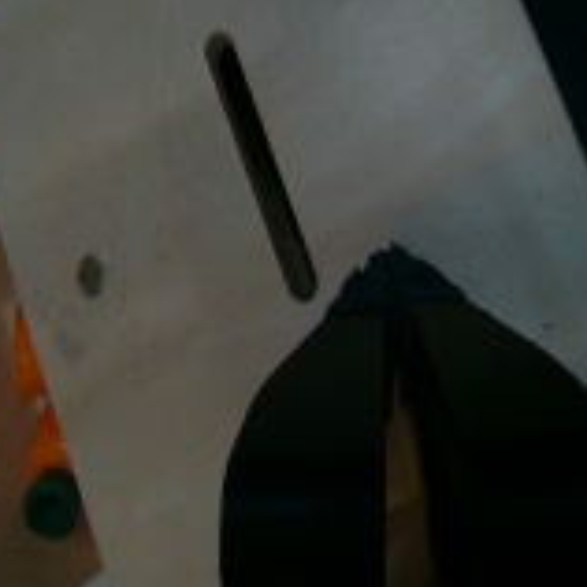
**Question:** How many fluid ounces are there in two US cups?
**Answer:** Two US cups contain 16 US fluid ounces.

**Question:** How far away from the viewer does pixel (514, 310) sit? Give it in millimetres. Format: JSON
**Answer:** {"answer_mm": 109}

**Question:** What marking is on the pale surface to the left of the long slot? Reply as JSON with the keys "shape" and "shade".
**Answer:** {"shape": "small roundish spot", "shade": "dark grey"}

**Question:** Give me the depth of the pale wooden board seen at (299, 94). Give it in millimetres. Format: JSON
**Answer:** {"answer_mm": 118}

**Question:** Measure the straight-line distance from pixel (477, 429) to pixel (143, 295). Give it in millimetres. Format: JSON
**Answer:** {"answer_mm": 76}

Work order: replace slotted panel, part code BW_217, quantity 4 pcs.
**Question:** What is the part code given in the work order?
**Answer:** The part code in the work order is BW_217.

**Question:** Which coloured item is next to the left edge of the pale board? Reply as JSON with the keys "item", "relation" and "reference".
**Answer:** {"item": "orange object with a green end", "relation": "next to", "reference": "left edge of the pale board"}

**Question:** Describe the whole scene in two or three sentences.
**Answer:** A dark two-fingered gripper reaches in from the bottom of a dim view, over a pale, flat wooden-looking surface. The surface has a long narrow slot and a small dark spot. Something orange with a green end shows at the left, and a dark area fills the upper right corner.

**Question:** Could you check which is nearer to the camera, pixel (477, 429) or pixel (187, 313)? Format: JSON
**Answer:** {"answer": "pixel (477, 429)"}

